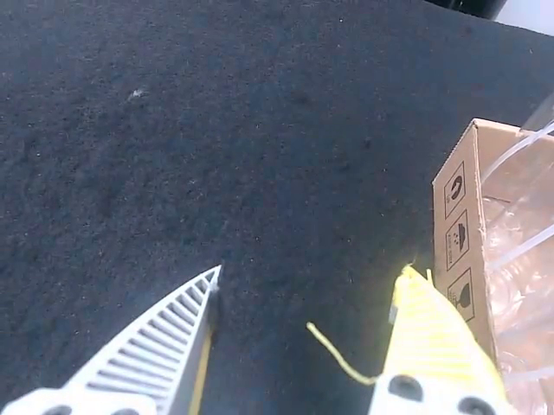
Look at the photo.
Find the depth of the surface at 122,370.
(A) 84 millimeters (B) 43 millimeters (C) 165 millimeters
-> A
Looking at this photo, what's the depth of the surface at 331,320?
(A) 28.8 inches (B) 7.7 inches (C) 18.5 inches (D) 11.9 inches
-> B
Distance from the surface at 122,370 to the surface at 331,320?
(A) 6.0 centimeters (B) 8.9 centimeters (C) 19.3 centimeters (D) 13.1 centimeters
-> D
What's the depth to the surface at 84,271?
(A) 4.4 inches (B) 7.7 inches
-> B
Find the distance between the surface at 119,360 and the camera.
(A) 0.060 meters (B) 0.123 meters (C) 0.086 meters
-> C
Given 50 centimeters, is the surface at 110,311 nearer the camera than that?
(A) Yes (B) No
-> A
